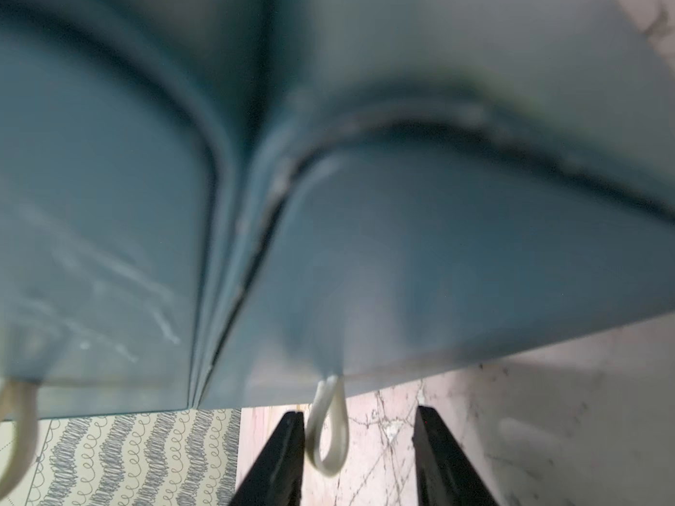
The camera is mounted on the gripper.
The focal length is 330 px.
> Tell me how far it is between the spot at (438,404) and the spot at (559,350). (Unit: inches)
I'd say 1.9in.
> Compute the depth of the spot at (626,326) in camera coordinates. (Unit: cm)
Depth: 6.3cm.
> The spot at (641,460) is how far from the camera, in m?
It's roughly 0.060m from the lens.
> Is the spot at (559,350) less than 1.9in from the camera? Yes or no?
no
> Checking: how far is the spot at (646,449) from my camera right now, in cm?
About 5.9cm.
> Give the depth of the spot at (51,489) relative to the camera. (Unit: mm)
The spot at (51,489) sits about 472mm away.
